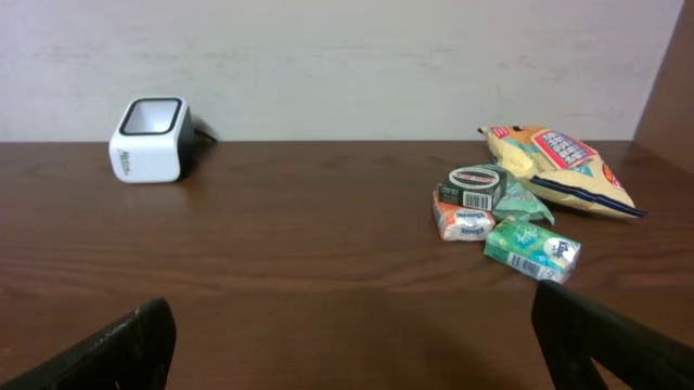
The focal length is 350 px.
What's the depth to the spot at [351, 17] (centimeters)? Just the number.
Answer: 52.6
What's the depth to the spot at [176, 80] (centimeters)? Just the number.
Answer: 56.2
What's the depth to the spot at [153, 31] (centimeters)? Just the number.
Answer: 52.6
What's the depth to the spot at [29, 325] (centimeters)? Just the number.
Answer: 28.6
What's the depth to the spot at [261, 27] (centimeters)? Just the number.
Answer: 52.8
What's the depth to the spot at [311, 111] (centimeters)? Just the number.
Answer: 59.5
